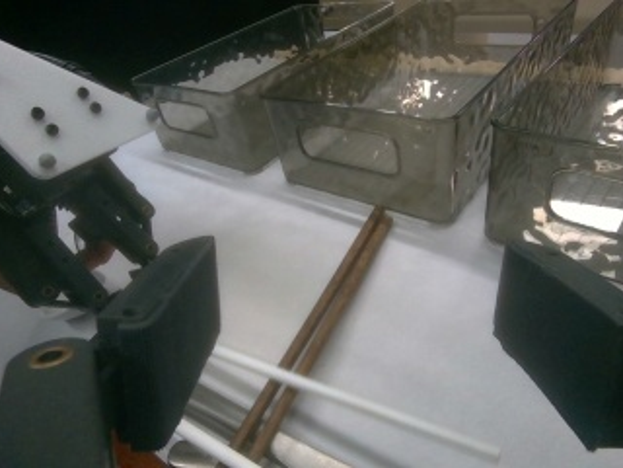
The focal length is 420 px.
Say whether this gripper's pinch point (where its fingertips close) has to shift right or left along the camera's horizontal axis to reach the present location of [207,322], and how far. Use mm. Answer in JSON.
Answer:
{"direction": "left", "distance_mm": 33}

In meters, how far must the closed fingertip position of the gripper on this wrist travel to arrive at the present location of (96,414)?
0.072

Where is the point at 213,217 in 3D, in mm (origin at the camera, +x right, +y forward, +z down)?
(-79, 342, -13)

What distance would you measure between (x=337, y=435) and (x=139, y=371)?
5.60 inches

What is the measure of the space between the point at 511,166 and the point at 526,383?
0.106 metres

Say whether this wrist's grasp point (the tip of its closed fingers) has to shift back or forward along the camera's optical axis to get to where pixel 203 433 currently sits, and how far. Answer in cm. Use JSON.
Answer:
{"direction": "forward", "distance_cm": 6.6}

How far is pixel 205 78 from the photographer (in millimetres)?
486

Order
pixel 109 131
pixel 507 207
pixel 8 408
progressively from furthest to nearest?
pixel 507 207, pixel 109 131, pixel 8 408

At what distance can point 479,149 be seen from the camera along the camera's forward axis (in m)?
0.275

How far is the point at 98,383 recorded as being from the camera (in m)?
0.060

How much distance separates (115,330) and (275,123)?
0.901 feet

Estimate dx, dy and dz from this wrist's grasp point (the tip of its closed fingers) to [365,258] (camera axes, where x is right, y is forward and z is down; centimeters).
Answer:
(2.2, 14.6, 0.8)

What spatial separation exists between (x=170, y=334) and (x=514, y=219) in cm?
21.4

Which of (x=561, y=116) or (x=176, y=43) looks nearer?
(x=561, y=116)

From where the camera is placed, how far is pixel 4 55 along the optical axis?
164 mm

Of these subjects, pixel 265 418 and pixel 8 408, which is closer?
pixel 8 408

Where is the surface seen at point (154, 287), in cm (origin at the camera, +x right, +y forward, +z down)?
(-2.8, 7.7, 1.0)

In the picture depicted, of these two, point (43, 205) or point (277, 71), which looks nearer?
point (43, 205)

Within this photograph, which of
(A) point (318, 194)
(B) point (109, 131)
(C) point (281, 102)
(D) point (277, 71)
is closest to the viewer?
(B) point (109, 131)

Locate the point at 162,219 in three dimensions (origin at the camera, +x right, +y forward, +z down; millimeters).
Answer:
(-123, 353, -12)

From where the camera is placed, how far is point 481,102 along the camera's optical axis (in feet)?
0.825

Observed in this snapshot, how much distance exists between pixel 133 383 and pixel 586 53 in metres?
0.372

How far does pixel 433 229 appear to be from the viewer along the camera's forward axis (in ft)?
0.918

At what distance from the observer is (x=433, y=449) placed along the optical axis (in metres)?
0.174

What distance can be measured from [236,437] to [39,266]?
124 millimetres

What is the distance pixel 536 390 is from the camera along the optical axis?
184 millimetres

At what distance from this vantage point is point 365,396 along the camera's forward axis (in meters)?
0.199
